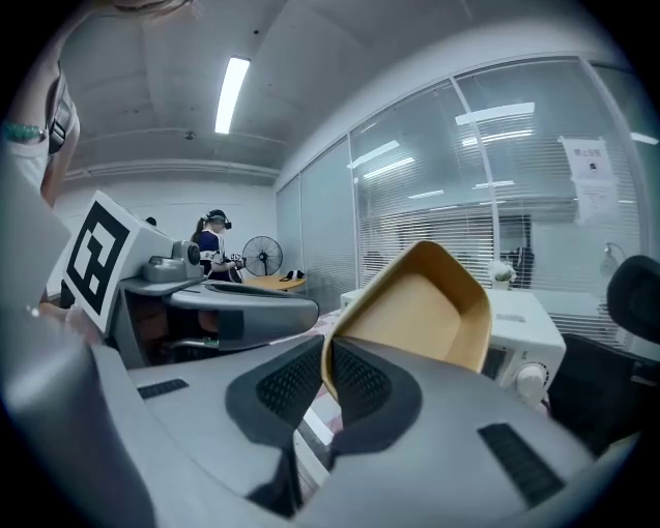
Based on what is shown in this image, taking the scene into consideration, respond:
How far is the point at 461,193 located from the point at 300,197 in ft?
6.52

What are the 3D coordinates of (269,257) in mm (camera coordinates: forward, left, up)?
(2901, 1159, 127)

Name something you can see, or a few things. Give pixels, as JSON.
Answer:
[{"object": "container", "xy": [414, 310]}, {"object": "microwave", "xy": [522, 331]}]

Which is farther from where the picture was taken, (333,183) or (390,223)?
(333,183)

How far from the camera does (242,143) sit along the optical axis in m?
2.27

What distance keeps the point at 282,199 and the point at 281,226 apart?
0.51m

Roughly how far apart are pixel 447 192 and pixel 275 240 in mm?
2924

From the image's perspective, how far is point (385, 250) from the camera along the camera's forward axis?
120.0 centimetres

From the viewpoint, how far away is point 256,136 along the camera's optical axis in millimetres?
1874

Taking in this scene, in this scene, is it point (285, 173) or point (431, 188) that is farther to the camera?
point (285, 173)

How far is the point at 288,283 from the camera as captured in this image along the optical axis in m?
1.86

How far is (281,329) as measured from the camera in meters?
0.10

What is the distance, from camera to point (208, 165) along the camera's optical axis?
1.93m

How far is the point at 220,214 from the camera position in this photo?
3.872 ft

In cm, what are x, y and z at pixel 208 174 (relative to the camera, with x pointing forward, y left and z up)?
(231.9, 235.8, 172.2)

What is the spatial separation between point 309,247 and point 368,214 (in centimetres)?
104.1

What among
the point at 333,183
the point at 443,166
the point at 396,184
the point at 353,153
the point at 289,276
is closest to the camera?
the point at 443,166

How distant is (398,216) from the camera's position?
108.3 cm
